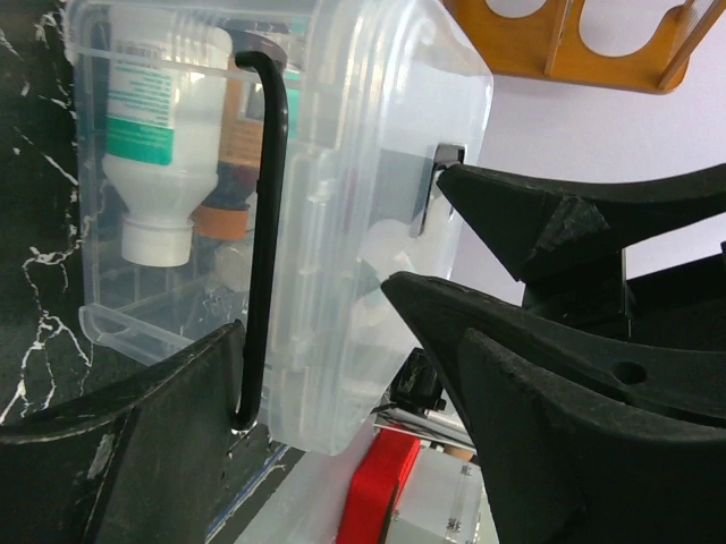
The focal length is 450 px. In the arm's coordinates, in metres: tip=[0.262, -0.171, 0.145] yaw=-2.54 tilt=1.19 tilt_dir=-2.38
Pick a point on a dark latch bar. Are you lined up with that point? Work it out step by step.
Dark latch bar: pixel (264, 238)
Spot straight below the gripper: (66, 242)
Gap right in the picture ≈ -0.012 m, ignoring height (the point only appears right of the landing spot because of the viewpoint)
Gap up in the picture ≈ 0.042 m
Picture right, in the arm's axes = (cos(yaw), sin(yaw)) = (cos(-2.54), sin(-2.54)) = (-0.824, -0.566)
Picture up, in the arm's axes = (-sin(yaw), cos(yaw)) = (0.566, -0.824)
Move = gap right * picture right + gap up * picture up = -0.012 * (-0.824, -0.566) + 0.042 * (0.566, -0.824) = (0.034, -0.028) m
Target = tip + move = (0.262, -0.171) + (0.034, -0.028) = (0.296, -0.199) m
Distance to move = sqrt(0.034^2 + (-0.028)^2) = 0.044 m
Lined up (within 0.02 m)? 0.044 >= 0.02, so no
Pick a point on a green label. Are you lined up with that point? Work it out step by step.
Green label: pixel (153, 125)
Spot straight below the gripper: (66, 242)
Gap right in the picture ≈ 0.032 m
Gap up in the picture ≈ 0.045 m
Picture right, in the arm's axes = (cos(yaw), sin(yaw)) = (cos(-2.54), sin(-2.54)) = (-0.824, -0.566)
Picture up, in the arm's axes = (-sin(yaw), cos(yaw)) = (0.566, -0.824)
Move = gap right * picture right + gap up * picture up = 0.032 * (-0.824, -0.566) + 0.045 * (0.566, -0.824) = (-0.001, -0.055) m
Target = tip + move = (0.262, -0.171) + (-0.001, -0.055) = (0.261, -0.226) m
Distance to move = sqrt((-0.001)^2 + (-0.055)^2) = 0.055 m
Lined up (within 0.02 m)? 0.055 >= 0.02, so no
